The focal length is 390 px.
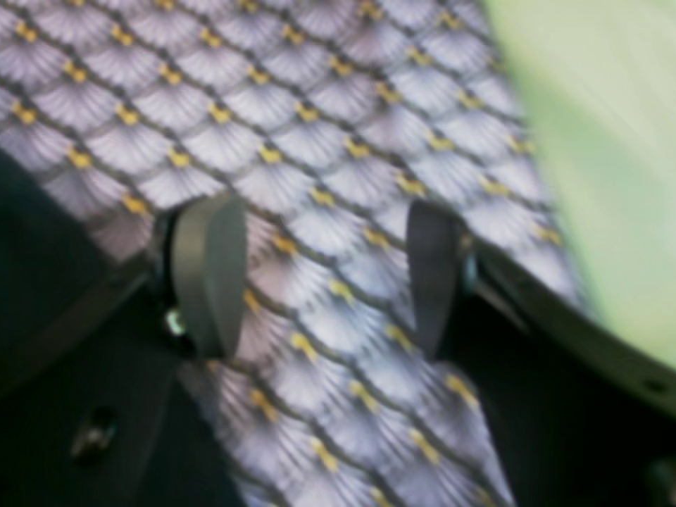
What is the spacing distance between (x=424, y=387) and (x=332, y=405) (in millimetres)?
37

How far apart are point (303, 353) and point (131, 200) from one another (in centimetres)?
9.0

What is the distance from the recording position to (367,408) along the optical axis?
0.145 metres

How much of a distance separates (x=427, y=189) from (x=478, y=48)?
88 millimetres

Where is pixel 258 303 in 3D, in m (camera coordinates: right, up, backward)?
(-0.031, -0.019, -0.148)

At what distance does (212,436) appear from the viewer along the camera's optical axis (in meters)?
0.133

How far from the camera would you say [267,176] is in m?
0.163

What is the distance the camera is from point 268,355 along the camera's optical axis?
144mm

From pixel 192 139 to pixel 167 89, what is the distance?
1.02 inches

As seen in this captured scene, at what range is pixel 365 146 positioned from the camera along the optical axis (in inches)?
6.95

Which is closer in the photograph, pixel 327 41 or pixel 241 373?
pixel 241 373

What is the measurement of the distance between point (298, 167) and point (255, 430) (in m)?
0.106

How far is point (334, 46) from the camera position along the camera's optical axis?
18.7 cm

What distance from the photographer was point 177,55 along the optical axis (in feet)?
0.553

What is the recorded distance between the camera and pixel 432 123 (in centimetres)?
18.6

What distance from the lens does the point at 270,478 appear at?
0.439ft

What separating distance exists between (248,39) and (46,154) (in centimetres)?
10.0

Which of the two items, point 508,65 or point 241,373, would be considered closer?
point 241,373

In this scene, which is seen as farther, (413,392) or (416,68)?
(416,68)

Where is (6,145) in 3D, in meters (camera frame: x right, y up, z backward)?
(-0.130, 0.042, -0.146)

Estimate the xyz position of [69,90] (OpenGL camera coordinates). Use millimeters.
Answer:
(-111, 68, -155)
